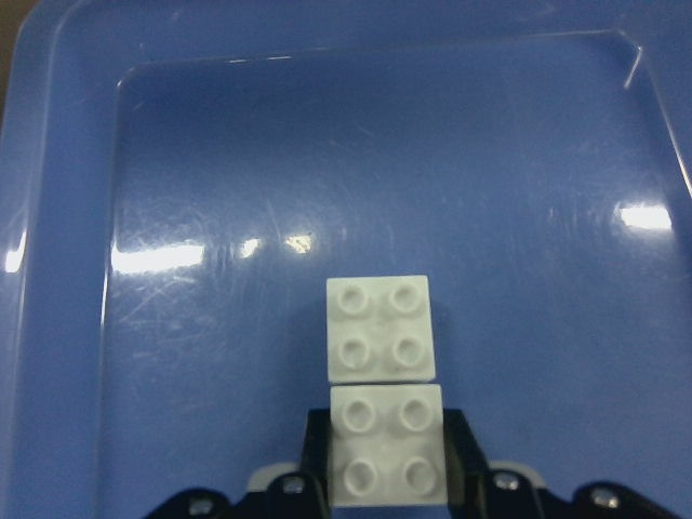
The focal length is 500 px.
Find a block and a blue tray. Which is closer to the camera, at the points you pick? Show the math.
Block: pixel (378, 316), depth ≈ 15.6 cm
Blue tray: pixel (210, 157), depth ≈ 19.7 cm
Depths: 15.6 < 19.7
Closer: block
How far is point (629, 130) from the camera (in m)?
0.20
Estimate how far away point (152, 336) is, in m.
0.17
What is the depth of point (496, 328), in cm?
17.5
